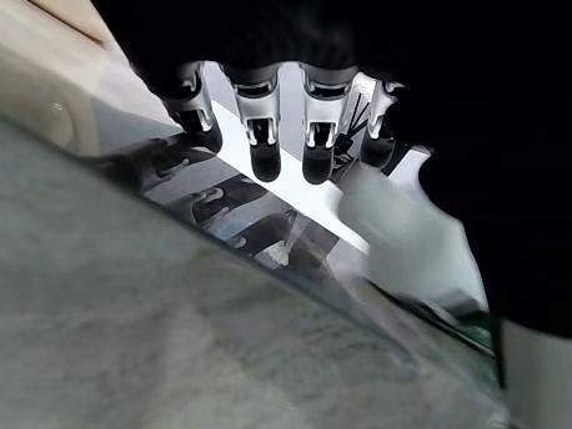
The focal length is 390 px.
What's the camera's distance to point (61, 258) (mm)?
83mm.

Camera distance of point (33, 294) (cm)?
7.4cm, roughly.

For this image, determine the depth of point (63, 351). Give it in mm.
That's 71mm.

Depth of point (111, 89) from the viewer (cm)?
Close to 14.8cm.

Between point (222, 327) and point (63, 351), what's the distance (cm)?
They're about 3.6cm apart.

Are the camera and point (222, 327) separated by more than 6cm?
Yes

